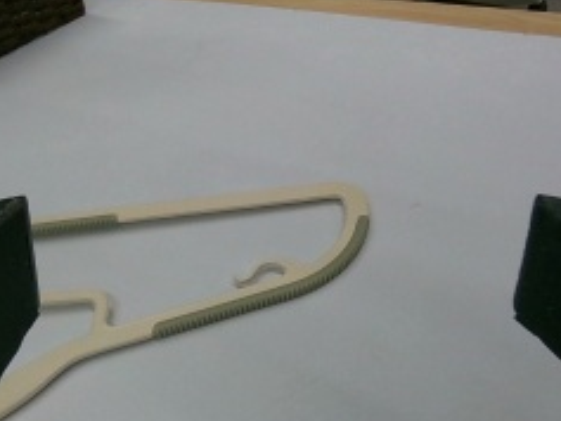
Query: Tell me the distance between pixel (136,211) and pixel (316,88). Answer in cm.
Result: 16.5 cm
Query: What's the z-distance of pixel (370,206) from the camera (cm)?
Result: 27.6 cm
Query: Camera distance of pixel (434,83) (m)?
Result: 0.363 m
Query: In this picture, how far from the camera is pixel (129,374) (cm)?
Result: 21.2 cm
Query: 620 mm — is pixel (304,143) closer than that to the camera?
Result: yes
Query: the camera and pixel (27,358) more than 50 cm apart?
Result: no
